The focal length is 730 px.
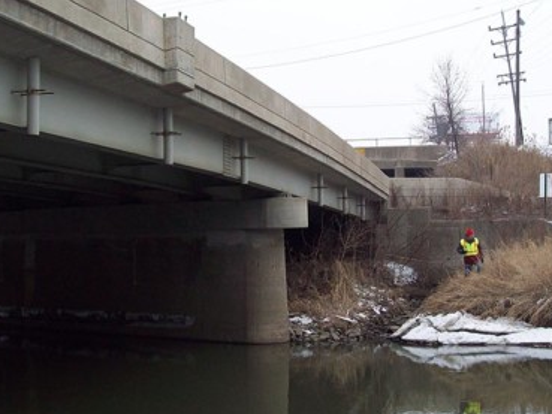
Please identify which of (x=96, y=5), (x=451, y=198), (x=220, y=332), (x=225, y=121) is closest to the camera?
(x=96, y=5)

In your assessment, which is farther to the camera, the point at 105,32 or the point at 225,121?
the point at 225,121

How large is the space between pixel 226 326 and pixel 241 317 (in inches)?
18.9

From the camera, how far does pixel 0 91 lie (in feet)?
26.2

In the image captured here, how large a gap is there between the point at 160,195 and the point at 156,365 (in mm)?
4419

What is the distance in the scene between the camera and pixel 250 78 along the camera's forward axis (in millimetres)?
12707

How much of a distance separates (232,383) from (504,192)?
622 inches

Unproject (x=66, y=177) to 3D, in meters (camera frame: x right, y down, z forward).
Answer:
(-4.24, -0.60, 14.78)

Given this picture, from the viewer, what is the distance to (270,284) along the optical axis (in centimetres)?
1708

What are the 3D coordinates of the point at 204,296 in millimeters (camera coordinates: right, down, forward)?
(-1761, 2203, 17834)

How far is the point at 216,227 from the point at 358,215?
6911mm

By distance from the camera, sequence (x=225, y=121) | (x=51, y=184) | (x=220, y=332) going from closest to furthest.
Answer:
1. (x=225, y=121)
2. (x=51, y=184)
3. (x=220, y=332)

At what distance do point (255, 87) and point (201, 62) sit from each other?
223cm

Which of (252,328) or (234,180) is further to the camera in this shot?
(252,328)

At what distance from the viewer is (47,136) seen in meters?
9.13

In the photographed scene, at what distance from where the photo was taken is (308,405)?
11131 millimetres

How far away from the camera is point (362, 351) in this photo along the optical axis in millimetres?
16451

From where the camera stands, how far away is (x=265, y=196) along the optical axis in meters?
17.2

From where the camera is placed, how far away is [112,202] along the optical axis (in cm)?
1920

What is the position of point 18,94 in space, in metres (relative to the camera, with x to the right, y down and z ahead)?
(-2.87, -1.25, 8.17)

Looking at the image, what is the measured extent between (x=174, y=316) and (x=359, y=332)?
4.73 meters

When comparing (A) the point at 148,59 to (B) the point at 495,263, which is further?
(B) the point at 495,263

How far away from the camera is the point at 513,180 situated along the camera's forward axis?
26786 mm
